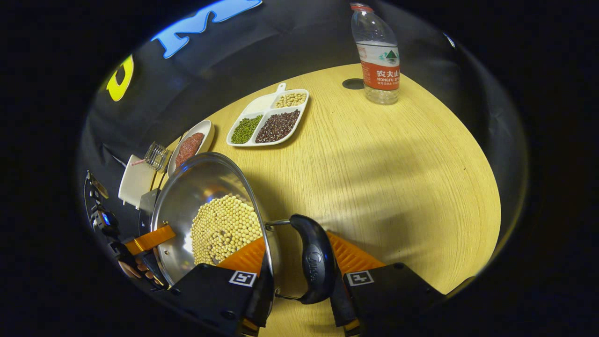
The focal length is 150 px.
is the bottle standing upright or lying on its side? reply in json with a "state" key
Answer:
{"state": "upright"}
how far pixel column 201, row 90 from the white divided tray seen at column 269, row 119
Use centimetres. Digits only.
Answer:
35.8
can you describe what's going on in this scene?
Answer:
a gripper with orange fingers is at the black handle of a metal pot holding pale yellow beans, on a light wood table. further back there's a white sectioned dish with green, dark and pale beans, a plate of something reddish, and a plastic bottle with a red and white label. the background is dark, with some big colorful letters at the upper left.
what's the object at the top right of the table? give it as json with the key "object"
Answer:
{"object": "plastic bottle"}
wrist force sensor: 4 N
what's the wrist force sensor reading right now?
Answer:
the wrist force sensor reads 4 N.
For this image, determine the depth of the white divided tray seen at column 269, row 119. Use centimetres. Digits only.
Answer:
26.4
